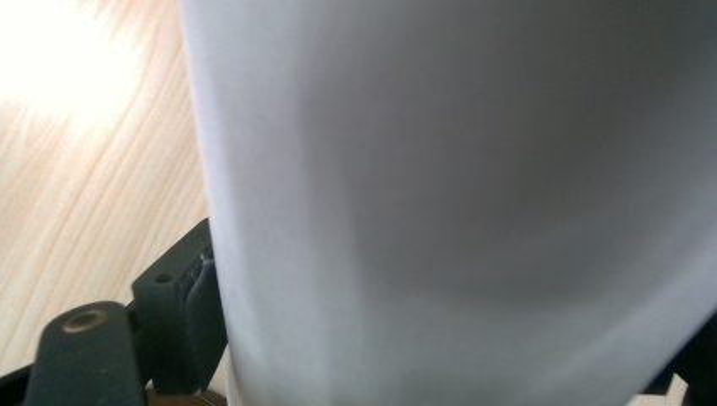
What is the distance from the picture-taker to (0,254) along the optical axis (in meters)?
0.230

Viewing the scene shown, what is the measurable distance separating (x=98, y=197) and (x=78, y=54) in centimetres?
10.8

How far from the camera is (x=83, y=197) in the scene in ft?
0.773

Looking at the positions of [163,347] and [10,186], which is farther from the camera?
[10,186]

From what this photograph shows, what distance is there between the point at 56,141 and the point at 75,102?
29 mm

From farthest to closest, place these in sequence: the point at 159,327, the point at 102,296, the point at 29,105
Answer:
the point at 29,105
the point at 102,296
the point at 159,327

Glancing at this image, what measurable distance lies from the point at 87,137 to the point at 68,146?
0.043 ft

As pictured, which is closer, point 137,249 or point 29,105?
point 137,249

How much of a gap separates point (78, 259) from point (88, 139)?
0.262 feet

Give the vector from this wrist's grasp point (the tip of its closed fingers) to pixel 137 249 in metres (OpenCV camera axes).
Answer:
(-0.148, 0.021, 0.114)

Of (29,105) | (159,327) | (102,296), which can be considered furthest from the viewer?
(29,105)

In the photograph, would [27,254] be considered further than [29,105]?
No

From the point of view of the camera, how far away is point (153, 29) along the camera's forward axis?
26.0 cm

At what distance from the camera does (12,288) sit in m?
0.225

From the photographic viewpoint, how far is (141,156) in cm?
24.0

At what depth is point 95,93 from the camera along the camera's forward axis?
0.822 feet

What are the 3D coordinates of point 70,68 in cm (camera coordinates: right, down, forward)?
(-20.3, -9.5, 25.5)

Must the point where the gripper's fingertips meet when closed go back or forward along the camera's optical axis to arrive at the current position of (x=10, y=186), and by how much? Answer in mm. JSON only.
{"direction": "forward", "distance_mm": 125}

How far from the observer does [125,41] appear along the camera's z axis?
258mm

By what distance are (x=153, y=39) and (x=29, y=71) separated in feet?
0.290

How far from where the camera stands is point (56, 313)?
22.1 cm

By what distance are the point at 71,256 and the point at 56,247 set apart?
0.039ft

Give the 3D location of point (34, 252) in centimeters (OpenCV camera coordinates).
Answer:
(-20.4, 3.1, 22.9)

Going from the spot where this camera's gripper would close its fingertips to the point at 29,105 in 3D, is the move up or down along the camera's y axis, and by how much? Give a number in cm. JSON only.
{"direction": "up", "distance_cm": 7.4}

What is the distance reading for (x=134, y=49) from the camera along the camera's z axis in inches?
10.11

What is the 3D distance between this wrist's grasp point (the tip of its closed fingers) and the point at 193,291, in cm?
6.0

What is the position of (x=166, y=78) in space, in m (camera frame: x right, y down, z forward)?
(-0.132, -0.086, 0.251)
